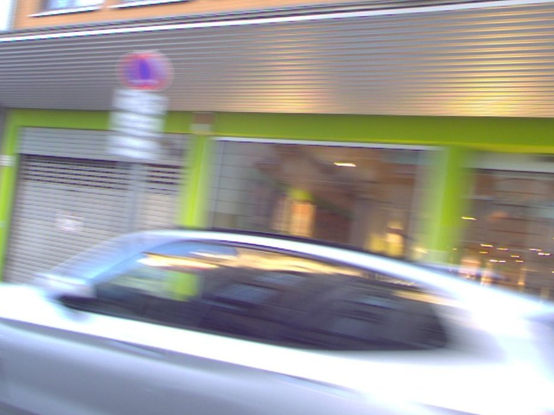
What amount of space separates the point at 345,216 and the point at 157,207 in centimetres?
557

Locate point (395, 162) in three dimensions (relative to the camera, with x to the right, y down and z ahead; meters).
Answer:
(1.50, -0.55, 7.82)

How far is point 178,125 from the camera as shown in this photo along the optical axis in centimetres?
907

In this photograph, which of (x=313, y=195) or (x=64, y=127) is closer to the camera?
(x=64, y=127)

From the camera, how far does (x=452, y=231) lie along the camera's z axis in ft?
23.5

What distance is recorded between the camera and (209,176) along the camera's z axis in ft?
28.7

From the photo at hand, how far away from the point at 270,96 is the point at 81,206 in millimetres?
4064

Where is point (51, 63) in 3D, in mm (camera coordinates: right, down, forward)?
(-3398, -2080, 8777)

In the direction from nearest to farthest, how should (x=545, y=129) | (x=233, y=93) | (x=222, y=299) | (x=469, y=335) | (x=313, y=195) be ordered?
1. (x=469, y=335)
2. (x=222, y=299)
3. (x=545, y=129)
4. (x=233, y=93)
5. (x=313, y=195)

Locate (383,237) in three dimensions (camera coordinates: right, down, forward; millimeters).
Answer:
(2796, 788, 16271)

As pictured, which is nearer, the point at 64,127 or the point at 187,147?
the point at 187,147

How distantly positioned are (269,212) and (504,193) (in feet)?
14.3

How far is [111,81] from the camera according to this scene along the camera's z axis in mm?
8629

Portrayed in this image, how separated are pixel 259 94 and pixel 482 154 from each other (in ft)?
9.32

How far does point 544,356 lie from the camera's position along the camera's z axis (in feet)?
8.01

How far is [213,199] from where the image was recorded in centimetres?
898

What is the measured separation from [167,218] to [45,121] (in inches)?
127

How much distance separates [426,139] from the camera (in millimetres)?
7432

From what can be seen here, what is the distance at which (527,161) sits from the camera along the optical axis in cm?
719

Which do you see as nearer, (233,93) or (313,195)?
(233,93)

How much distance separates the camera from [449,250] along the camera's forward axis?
7179 mm

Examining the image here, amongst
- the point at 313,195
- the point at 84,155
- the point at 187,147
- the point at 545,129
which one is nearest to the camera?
the point at 545,129

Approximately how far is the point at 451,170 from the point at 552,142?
42.3 inches
